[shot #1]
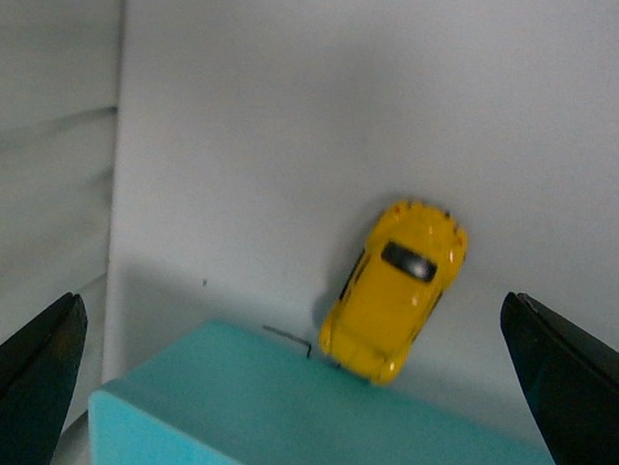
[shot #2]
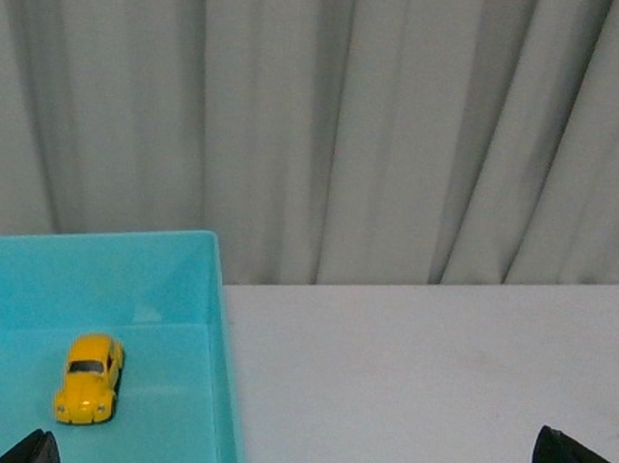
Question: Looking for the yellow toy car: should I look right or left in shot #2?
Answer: left

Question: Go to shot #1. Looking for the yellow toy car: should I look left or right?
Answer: right

